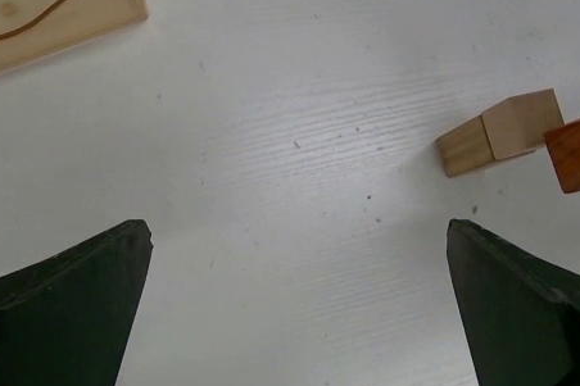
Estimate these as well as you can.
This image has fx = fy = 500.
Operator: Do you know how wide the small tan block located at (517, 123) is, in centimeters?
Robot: 3.9
